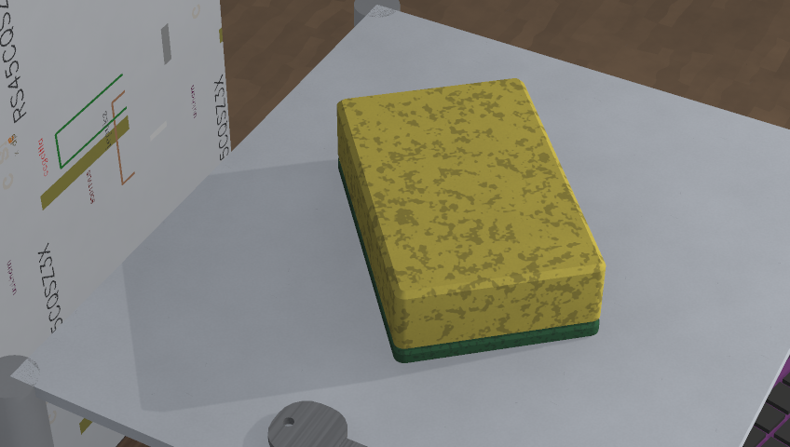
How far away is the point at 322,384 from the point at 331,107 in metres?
0.16

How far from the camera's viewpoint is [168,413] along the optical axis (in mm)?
570

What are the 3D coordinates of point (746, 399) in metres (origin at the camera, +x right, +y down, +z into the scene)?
(0.118, 0.059, 0.576)

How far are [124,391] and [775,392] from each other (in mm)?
477

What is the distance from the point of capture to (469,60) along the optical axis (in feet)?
2.38

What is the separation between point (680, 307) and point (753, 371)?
0.124 feet

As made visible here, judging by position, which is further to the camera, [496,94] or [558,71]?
[558,71]

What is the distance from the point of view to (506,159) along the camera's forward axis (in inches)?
24.44

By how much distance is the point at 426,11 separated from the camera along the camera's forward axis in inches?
99.70

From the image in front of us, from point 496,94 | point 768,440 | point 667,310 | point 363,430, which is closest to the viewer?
point 363,430

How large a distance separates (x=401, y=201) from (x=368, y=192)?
0.01 metres

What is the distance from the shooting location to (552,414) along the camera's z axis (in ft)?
1.87

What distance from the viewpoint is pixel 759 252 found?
0.63m

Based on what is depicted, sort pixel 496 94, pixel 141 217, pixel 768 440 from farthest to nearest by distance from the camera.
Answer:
pixel 141 217
pixel 768 440
pixel 496 94

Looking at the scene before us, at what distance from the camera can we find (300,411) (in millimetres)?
567

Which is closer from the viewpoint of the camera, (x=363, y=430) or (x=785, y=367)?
(x=363, y=430)

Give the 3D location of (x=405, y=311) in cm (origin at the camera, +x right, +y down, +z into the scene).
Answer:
(0.4, 2.9, 57.1)

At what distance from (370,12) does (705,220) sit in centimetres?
19.0

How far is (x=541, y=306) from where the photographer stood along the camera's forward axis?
1.913ft

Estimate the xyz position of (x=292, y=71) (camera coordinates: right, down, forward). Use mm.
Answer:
(-145, -215, 2417)

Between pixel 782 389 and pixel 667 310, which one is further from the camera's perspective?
pixel 782 389

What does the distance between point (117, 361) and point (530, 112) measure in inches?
7.07

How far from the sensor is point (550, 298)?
581 mm
